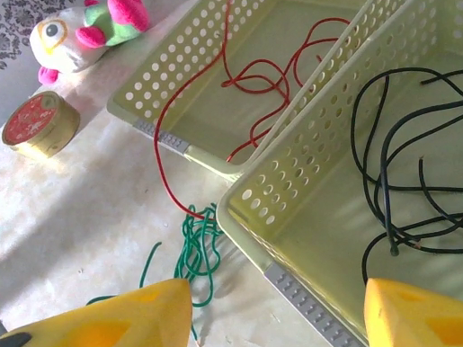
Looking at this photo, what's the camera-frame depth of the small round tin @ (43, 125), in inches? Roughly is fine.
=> Approximately 19in.
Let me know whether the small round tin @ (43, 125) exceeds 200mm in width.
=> no
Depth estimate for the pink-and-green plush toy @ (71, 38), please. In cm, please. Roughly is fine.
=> The pink-and-green plush toy @ (71, 38) sits about 53cm away.
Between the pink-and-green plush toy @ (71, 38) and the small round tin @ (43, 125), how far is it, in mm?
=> Somewhere around 148mm.
